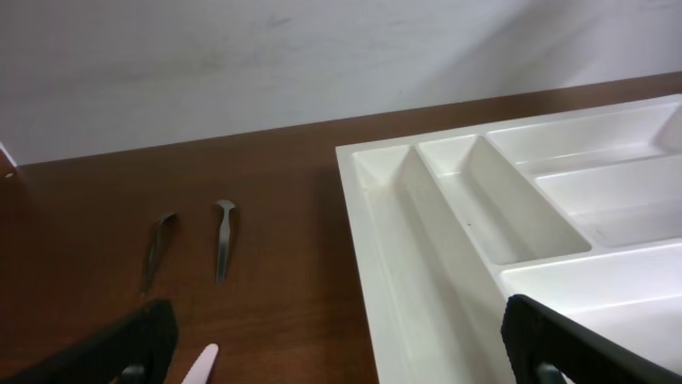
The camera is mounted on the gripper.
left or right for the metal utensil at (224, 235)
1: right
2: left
2
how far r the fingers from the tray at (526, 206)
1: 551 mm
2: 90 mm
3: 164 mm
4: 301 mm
4
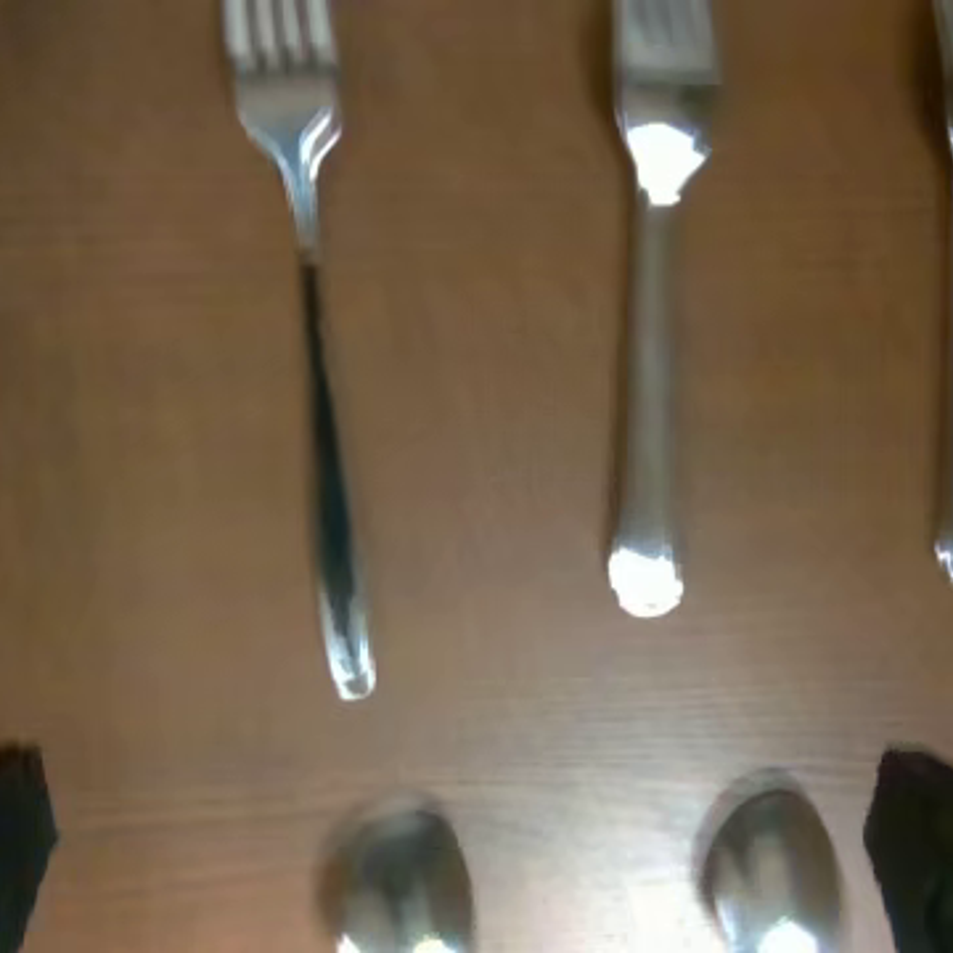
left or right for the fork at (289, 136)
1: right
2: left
2
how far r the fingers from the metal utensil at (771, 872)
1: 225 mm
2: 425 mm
1
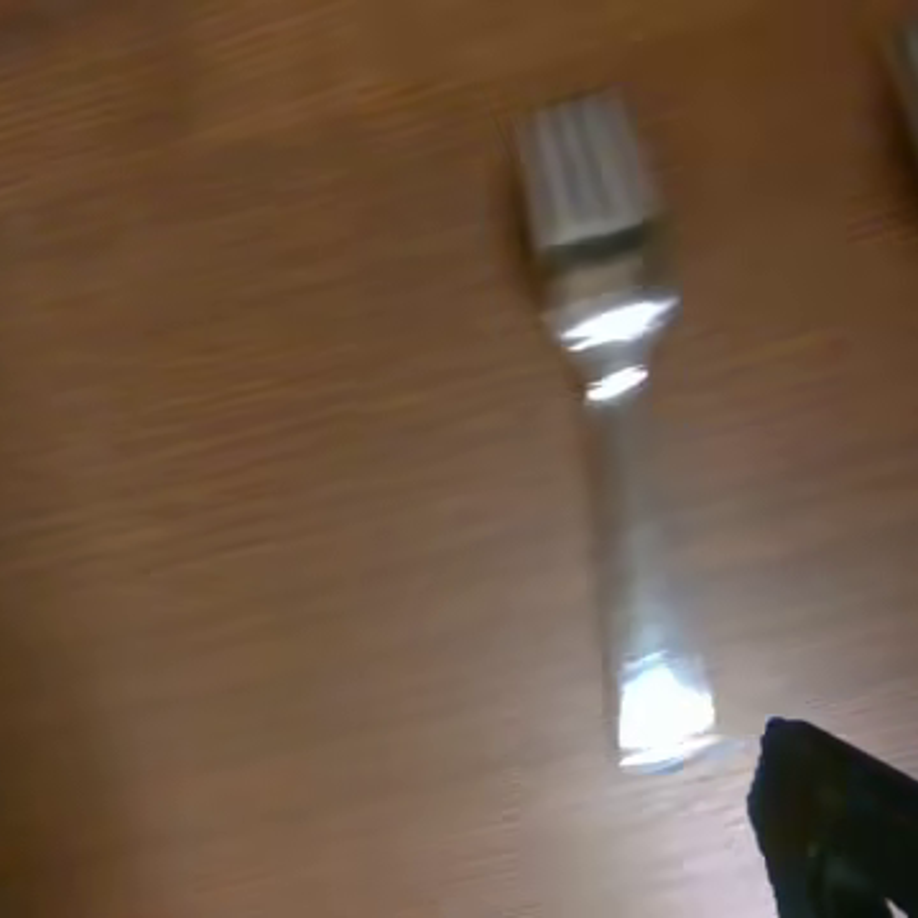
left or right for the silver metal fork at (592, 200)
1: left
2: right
2
